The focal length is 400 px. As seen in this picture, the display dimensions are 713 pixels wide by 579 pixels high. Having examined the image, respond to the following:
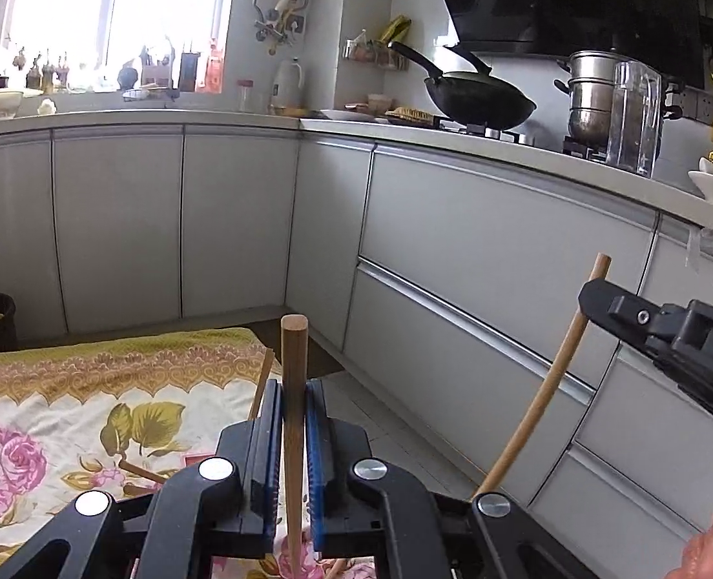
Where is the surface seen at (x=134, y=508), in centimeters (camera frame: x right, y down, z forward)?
(-4.6, 4.8, 6.7)

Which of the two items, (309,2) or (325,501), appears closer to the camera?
(325,501)

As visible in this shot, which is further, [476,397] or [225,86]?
[225,86]

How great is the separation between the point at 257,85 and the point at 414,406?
1.480m

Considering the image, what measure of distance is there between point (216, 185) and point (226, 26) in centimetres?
88.7

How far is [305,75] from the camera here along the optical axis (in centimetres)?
165.8

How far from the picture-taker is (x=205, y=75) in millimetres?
1493

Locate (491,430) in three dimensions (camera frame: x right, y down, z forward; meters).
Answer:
(0.310, 0.308, 0.817)

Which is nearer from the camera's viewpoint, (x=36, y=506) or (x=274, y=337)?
(x=36, y=506)

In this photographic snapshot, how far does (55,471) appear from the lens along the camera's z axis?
1.232 ft

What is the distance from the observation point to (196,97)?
1.479 m

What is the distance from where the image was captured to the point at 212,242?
124.1 cm

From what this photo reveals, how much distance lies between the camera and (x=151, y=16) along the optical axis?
1.292 m

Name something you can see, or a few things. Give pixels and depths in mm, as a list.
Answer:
- floral cloth (50, 427): 436 mm
- upright chopstick (293, 388): 118 mm

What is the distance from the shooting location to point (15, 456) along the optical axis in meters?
0.363

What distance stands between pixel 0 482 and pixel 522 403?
913mm

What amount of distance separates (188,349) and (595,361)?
2.501ft

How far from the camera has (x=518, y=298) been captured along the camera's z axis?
74.4 centimetres
